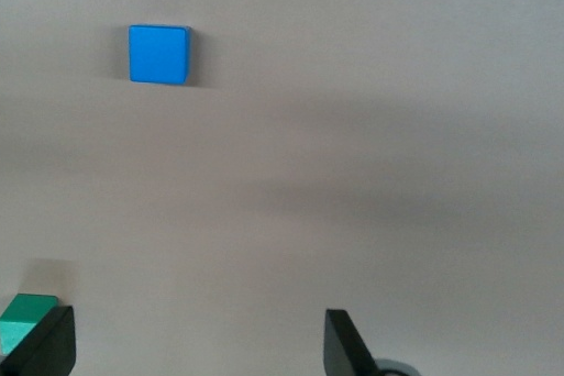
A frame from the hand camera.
Between the green cube located at [25, 310] and the blue block located at [159, 47], which would max() with key set to pixel x return, the blue block located at [159, 47] or the green cube located at [25, 310]?
The blue block
Consider two statements: the blue block located at [159, 47] is to the right of the green cube located at [25, 310], and the blue block located at [159, 47] is to the left of the green cube located at [25, 310]. Which statement holds, the first claim or the second claim?
The first claim
